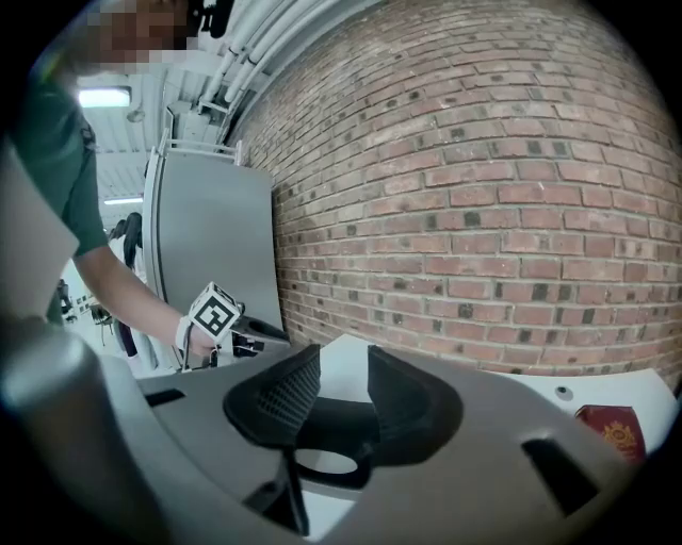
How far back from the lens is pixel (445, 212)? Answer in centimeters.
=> 36.3cm.
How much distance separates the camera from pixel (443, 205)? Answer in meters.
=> 0.363m or so.
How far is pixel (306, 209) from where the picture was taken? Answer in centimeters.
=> Pixel (306, 209) sits about 67.9cm away.
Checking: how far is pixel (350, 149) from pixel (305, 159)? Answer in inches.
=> It comes to 10.1in.
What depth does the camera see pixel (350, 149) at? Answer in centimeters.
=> The depth is 50.3cm.
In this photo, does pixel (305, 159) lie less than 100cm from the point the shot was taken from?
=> yep
